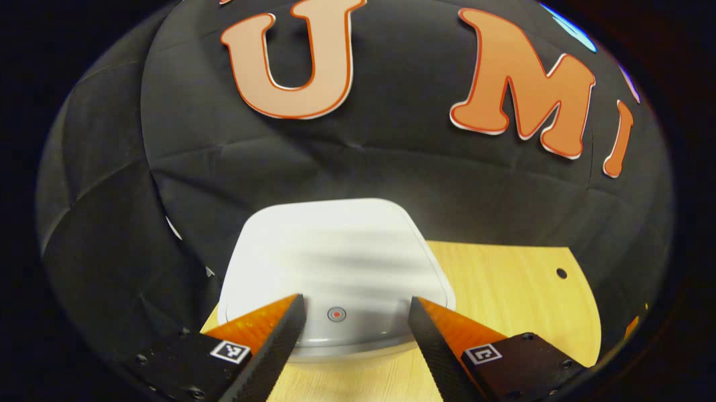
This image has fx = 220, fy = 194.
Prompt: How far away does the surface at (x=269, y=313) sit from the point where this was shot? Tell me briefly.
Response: Roughly 11.1 cm from the viewpoint.

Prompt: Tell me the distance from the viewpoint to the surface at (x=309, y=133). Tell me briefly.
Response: Maybe 43.4 cm.

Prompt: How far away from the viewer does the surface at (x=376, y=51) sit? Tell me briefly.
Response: Roughly 28.8 cm.

